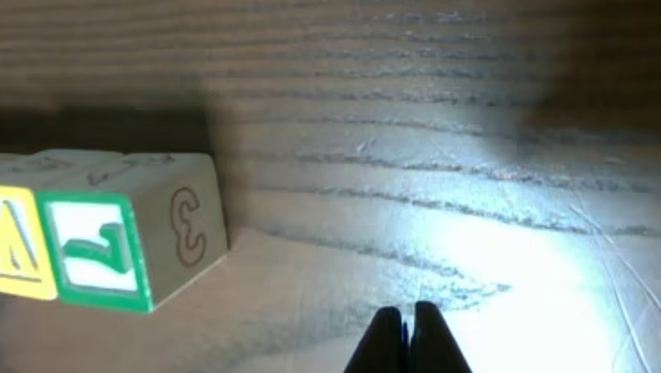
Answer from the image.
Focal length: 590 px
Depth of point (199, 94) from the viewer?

Somewhere near 0.154 meters.

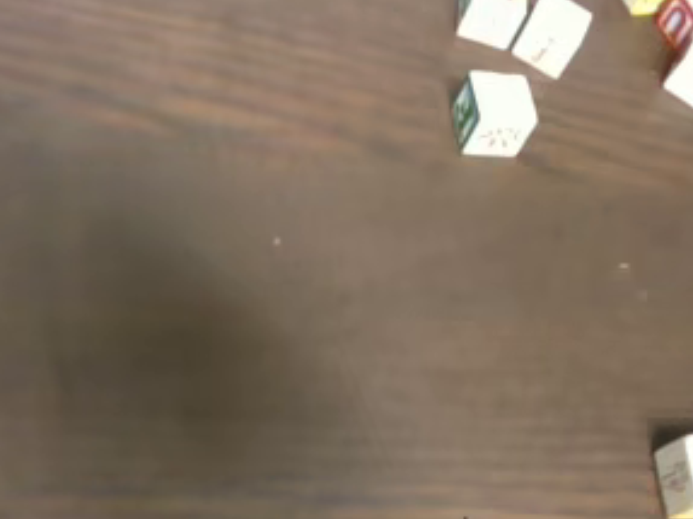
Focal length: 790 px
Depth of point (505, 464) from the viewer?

Somewhere near 0.318 meters.

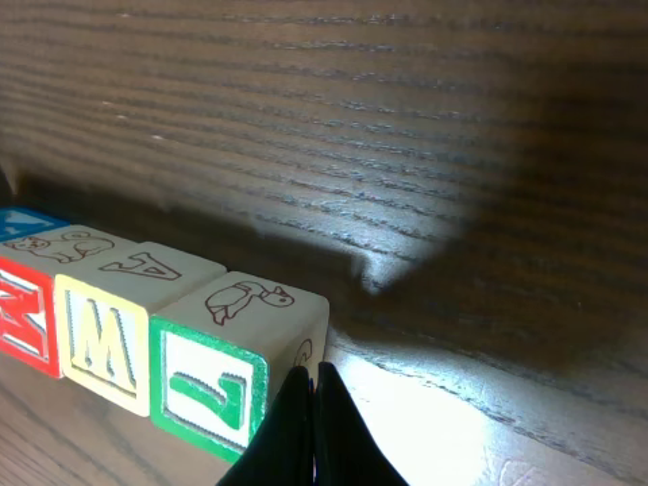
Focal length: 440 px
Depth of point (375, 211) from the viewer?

Somewhere near 0.098 meters.

